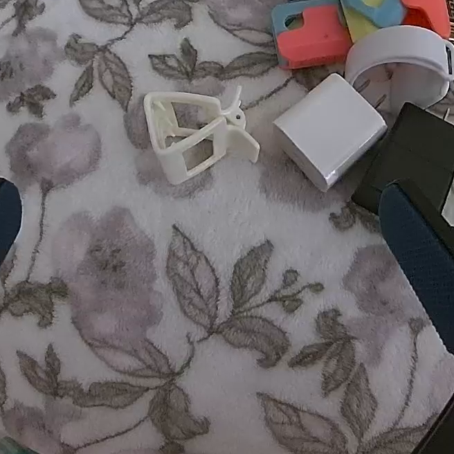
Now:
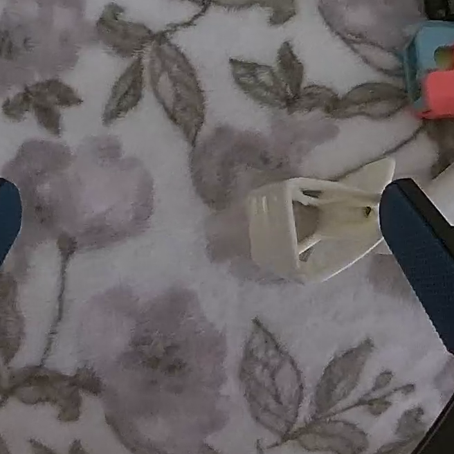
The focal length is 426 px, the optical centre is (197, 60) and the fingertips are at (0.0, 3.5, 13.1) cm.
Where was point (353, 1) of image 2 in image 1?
[234, 4]
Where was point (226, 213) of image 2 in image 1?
[148, 151]
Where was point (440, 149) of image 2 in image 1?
[307, 89]
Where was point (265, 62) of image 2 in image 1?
[172, 53]
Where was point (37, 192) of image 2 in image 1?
[28, 156]
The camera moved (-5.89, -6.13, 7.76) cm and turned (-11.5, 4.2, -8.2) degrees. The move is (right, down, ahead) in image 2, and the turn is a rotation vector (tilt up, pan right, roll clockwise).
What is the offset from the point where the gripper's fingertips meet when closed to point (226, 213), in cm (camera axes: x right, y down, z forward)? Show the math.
In image 1: (148, 151)
Lens distortion: small
Without the rotation = (148, 151) rotated by (11.5, -4.2, 8.2) degrees = (111, 55)
Parallax in y = 55 - 213 = -158 px
Pixels from centre = 55 - 60 = -5 px
Depth = (focal length * move down - pixels from centre * move ahead) / parallax = (426 * (-6.13) - (-5) * 7.76) / (-158) = (-2611.38 - (-38.8)) / (-158) = -2572.58 / (-158) = 16.3 cm
Right of the camera: about 1.2 cm
Down from the camera: about 6.1 cm
Offset = (right, down, depth) - fingertips = (1.2, 6.1, 16.3) - (0.0, 3.5, 13.1) = (1.2, 2.6, 3.2) cm
Between the fingers? no
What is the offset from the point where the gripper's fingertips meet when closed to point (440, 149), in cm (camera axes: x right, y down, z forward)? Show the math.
In image 1: (307, 89)
Lens distortion: too large to triangulate
Estimated depth: about 16.1 cm
Right of the camera: about 10.6 cm
Down from the camera: about 3.9 cm
Offset = (right, down, depth) - fingertips = (10.6, 3.9, 16.1) - (0.0, 3.5, 13.1) = (10.6, 0.4, 3.0) cm
Between the fingers? no
